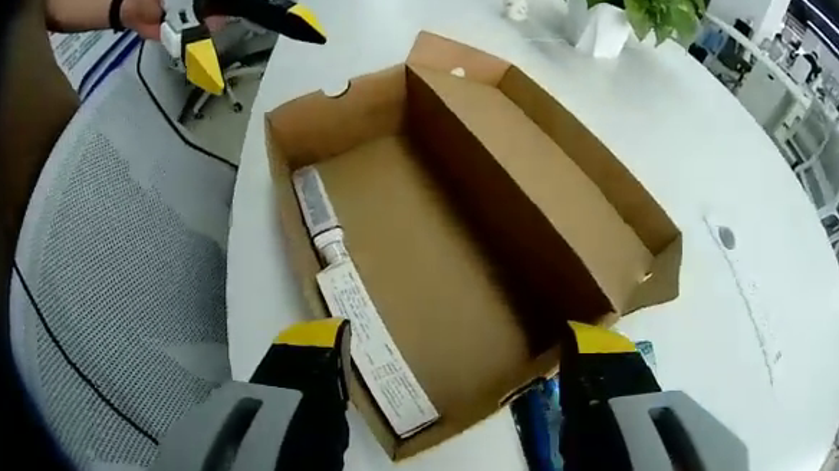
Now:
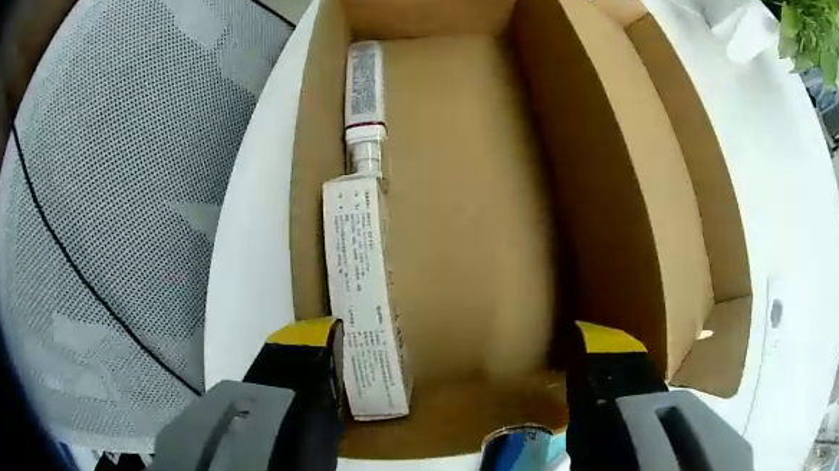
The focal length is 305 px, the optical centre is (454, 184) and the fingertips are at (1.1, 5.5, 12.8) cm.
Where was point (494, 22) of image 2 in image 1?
[394, 123]
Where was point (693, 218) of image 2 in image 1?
[603, 204]
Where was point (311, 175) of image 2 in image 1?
[305, 272]
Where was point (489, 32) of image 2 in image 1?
[392, 132]
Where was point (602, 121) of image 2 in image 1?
[496, 173]
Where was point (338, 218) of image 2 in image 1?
[336, 295]
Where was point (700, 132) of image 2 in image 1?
[582, 140]
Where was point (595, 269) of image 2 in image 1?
[532, 269]
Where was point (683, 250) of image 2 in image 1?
[599, 232]
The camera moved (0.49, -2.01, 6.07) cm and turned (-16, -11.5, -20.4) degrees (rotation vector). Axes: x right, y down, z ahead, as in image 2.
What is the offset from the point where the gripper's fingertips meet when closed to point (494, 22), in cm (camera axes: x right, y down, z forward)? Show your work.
Match in image 1: (394, 123)
Lens distortion: too large to triangulate
Depth: about 24.1 cm
Right of the camera: about 3.6 cm
Down from the camera: about -14.4 cm
From the fingertips = (right, down, depth) - fingertips = (3.6, -14.4, 24.1) - (1.1, 5.5, 12.8) = (2.5, -19.9, 11.3) cm
Would closing now pinch that exact spot? no
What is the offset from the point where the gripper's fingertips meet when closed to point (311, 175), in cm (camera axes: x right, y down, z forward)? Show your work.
Match in image 1: (305, 272)
Lens distortion: too large to triangulate
Depth: about 13.5 cm
Right of the camera: about -6.9 cm
Down from the camera: about -0.4 cm
From the fingertips = (right, down, depth) - fingertips = (-6.9, -0.4, 13.5) - (1.1, 5.5, 12.8) = (-8.0, -5.9, 0.7) cm
Would closing now pinch that exact spot? no
